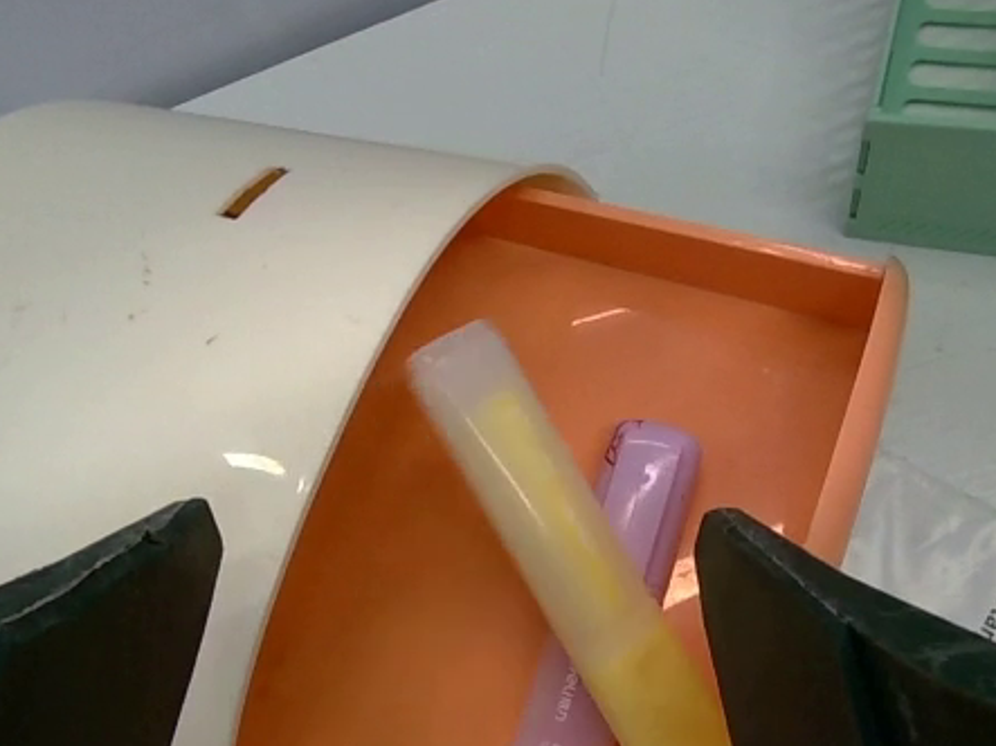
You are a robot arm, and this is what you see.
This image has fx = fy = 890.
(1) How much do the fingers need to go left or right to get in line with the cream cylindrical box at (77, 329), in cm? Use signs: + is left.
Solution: 8.8
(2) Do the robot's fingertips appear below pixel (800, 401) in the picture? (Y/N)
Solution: Y
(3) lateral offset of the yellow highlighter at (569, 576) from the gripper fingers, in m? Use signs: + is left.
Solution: -0.024
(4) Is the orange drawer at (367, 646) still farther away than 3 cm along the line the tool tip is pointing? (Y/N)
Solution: N
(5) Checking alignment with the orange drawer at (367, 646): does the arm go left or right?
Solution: left
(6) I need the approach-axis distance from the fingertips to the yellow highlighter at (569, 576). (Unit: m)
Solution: 0.015
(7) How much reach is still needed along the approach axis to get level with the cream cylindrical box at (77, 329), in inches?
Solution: 2.5
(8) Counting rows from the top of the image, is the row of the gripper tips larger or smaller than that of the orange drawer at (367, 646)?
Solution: smaller
